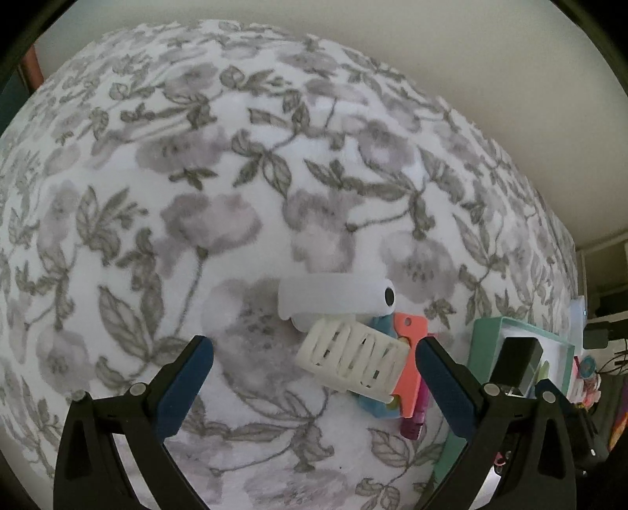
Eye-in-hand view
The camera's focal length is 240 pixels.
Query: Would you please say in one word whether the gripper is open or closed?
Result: Open
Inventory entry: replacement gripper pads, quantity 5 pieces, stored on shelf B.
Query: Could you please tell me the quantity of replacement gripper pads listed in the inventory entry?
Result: The entry lists 5 pieces.
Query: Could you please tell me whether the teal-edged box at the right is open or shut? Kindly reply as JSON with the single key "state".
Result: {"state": "open"}
Query: dist the white slotted clip at pixel [351, 361] to the point at [157, 283] in m? Digits only.
Result: 0.120
Query: Estimate the camera's range to the point at [304, 106]. I need it in m. Digits only.
Result: 0.180
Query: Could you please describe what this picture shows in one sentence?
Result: A dark two-fingered gripper is positioned over a few small plastic items, including a white slotted piece, on a white fabric with a grey floral pattern, with a box of assorted items at the right.
Query: Quick one: depth of the white slotted clip at pixel [351, 361] in m? Digits only.
Result: 0.101
